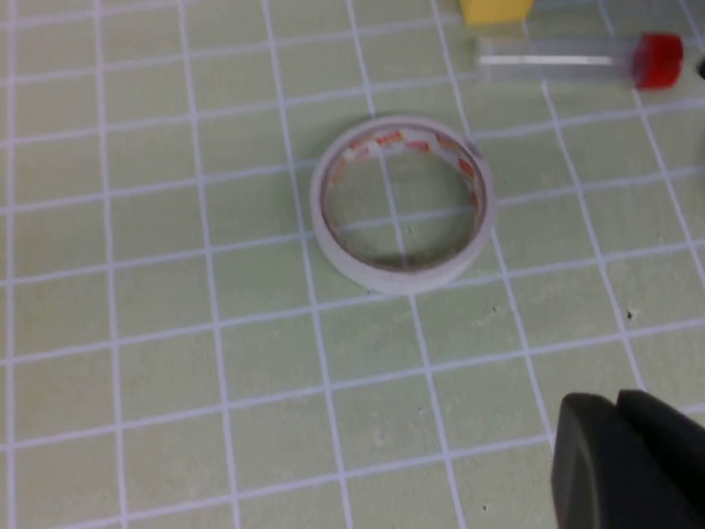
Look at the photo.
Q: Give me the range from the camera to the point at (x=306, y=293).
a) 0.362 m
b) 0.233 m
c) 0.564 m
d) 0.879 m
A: a)
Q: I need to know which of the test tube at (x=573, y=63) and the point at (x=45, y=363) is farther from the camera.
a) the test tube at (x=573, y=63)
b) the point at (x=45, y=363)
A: a)
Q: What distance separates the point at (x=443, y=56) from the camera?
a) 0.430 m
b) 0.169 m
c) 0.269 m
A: a)
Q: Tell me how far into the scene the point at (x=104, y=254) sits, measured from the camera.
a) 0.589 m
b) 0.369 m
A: b)
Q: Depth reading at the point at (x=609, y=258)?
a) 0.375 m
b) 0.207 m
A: a)
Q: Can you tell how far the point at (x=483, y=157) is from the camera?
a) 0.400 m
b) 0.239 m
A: a)
